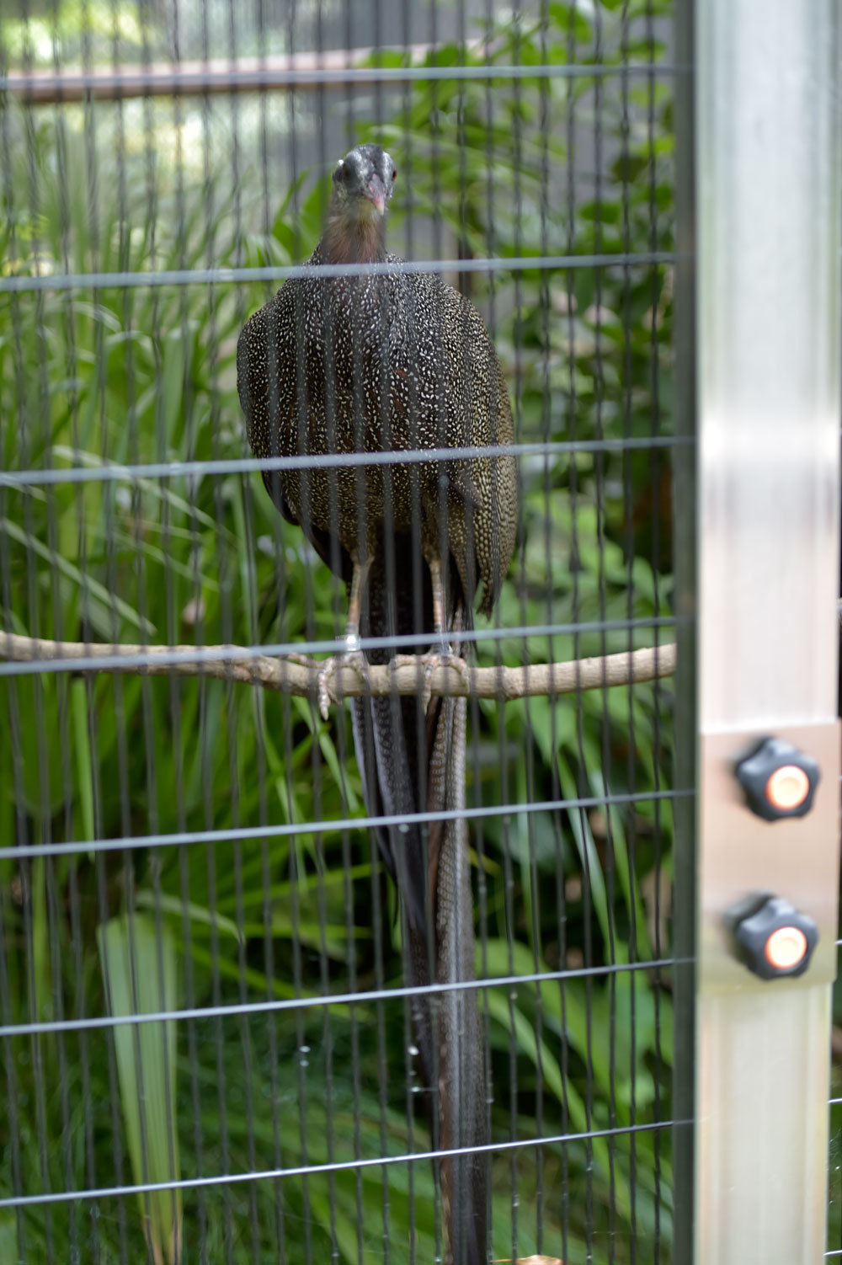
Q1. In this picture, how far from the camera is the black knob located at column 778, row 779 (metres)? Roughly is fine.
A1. about 1.06 m

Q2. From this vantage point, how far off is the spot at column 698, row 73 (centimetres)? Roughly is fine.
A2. about 104 cm

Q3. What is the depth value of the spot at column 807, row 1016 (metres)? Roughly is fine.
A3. about 1.09 m

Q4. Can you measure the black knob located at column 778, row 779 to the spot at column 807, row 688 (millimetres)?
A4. about 59 mm

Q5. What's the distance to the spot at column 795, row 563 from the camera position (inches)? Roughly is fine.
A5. about 42 in

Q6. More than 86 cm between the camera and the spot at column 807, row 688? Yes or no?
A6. yes

